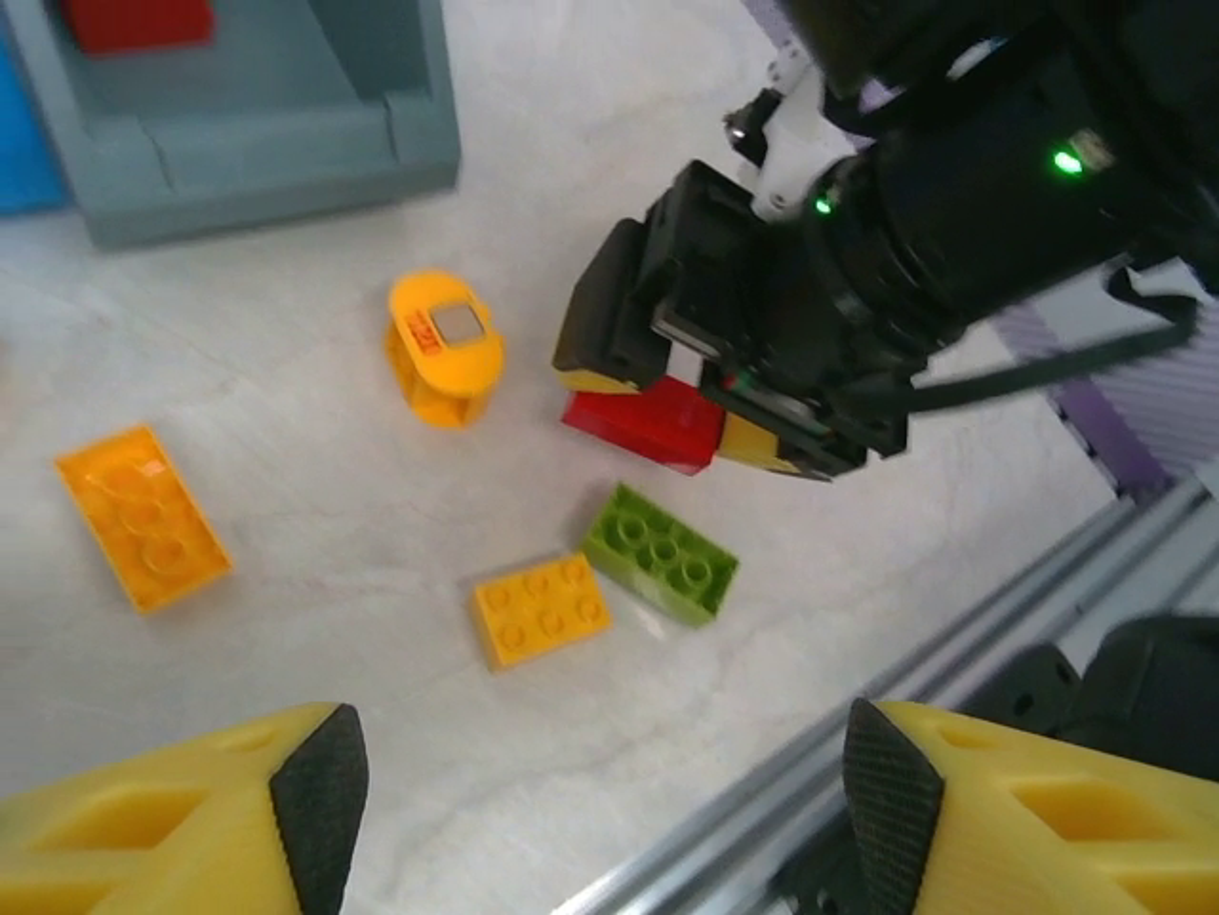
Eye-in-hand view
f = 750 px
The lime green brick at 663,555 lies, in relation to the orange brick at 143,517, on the right side of it in the image.
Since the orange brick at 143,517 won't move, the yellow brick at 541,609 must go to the left in the image to meet it.
